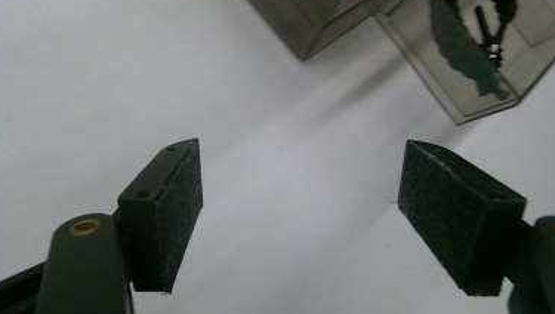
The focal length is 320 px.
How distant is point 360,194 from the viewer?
0.687 feet

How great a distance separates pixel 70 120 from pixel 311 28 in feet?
0.494

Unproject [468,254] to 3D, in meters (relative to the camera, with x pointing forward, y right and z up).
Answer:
(0.076, 0.045, -0.023)

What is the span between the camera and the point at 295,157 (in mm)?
205

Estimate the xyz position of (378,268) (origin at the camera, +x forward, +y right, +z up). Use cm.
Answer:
(20.0, 6.2, -6.9)

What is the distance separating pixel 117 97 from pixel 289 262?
0.141 metres

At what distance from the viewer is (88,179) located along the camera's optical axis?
0.173 metres

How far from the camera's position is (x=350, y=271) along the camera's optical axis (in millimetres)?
195

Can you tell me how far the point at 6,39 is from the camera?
0.596 ft

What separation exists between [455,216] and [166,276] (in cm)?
7.2

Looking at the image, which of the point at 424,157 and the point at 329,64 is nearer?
the point at 424,157

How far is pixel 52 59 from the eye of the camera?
185 millimetres

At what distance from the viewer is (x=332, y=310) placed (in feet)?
0.613

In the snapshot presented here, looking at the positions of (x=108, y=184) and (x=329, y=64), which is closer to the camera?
(x=108, y=184)

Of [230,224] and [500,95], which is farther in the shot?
[230,224]

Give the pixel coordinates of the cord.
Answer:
(486, 8)

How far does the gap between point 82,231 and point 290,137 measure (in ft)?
0.494

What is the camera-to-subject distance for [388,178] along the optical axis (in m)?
0.218
